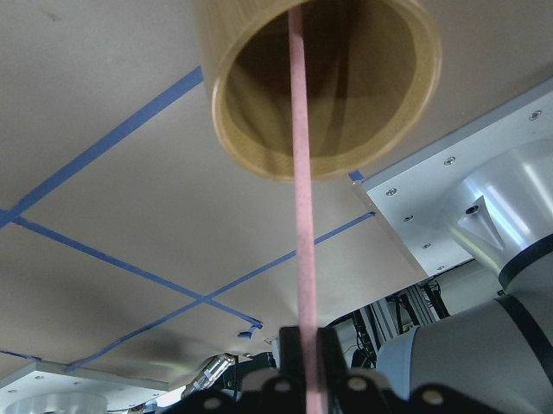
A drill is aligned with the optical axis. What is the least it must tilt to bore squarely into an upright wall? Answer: 38°.
